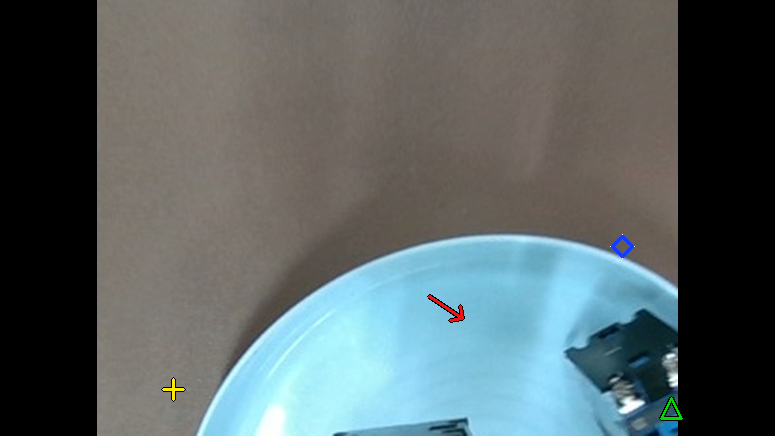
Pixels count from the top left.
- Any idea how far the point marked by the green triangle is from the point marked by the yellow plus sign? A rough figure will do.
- About 15 cm
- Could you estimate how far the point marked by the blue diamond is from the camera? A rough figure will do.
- About 22 cm
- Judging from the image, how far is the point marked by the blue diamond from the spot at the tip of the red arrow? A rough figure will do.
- About 6 cm
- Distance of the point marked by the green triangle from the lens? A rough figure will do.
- About 19 cm
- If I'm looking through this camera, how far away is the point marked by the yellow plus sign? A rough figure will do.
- About 23 cm
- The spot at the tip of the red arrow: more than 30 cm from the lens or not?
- No
